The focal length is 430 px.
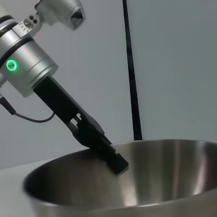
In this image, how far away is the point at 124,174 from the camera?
0.514 m

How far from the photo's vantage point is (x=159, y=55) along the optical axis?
0.870 metres

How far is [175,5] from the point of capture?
79.9cm

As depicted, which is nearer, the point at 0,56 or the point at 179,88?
the point at 0,56

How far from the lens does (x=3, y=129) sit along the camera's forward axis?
0.865 m

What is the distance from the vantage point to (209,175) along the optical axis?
46.2 centimetres

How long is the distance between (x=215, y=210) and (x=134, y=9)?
64.7cm

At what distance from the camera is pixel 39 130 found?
0.899 m

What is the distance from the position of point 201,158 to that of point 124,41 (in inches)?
20.73

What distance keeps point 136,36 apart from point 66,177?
52.2 centimetres

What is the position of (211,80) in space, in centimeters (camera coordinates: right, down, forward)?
(18.1, -4.9, 74.7)

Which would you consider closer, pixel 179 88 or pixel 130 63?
pixel 179 88

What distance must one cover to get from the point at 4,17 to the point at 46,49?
1.328ft

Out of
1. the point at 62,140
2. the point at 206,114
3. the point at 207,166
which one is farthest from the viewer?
the point at 62,140

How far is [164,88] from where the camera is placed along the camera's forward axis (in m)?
0.877

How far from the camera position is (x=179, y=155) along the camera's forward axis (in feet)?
1.623

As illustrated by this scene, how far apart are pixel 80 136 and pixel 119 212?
181 mm

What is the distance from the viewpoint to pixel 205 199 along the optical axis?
0.331m

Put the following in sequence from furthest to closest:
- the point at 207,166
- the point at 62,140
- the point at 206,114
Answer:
1. the point at 62,140
2. the point at 206,114
3. the point at 207,166

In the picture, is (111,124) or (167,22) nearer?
(167,22)

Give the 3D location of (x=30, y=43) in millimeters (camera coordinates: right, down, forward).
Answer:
(-87, -73, 481)

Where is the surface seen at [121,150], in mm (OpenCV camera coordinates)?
(16, 51, 518)

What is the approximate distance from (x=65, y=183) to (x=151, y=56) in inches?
19.09
